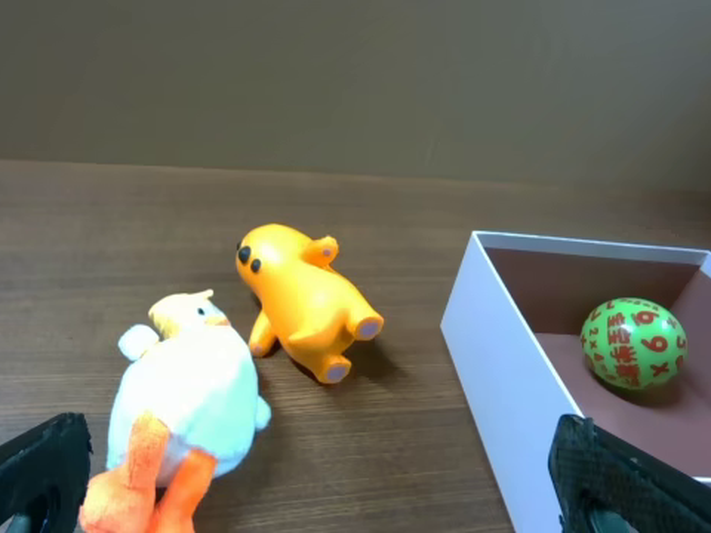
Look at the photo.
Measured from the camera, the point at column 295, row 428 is 11.6 inches away.
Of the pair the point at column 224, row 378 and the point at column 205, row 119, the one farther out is the point at column 205, row 119.
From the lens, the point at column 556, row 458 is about 3.8 inches away.
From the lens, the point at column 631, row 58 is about 24.8 inches away.
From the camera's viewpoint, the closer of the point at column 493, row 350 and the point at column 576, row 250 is the point at column 493, row 350.
